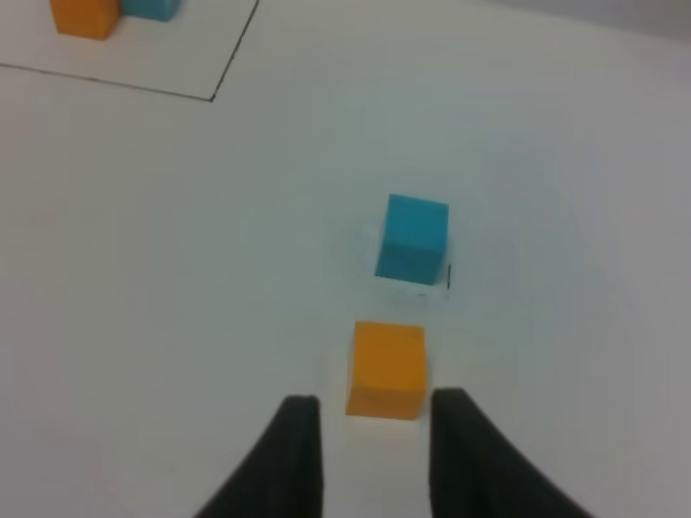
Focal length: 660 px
Gripper aimed at the blue cube at x=412, y=241, within 5 centimetres? Write 1 for yes and 0 for no.
=> 0
What lateral offset do the fingertips have to make up to be aligned with the orange cube at x=388, y=370, in cm? Just the number. Positive means right.
=> 2.5
From the fingertips, how far forward (along the gripper axis) is the orange cube at x=388, y=370, in cm? Just the number.
=> 20.0
